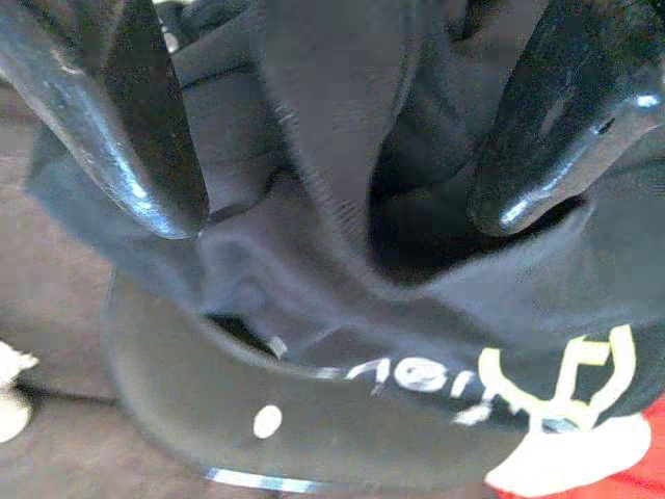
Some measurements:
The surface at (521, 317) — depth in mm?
134 millimetres from the camera.
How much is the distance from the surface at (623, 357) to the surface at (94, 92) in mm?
Close to 206 millimetres.
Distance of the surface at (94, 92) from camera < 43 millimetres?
no
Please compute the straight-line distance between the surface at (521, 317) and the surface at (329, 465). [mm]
About 281 millimetres apart.
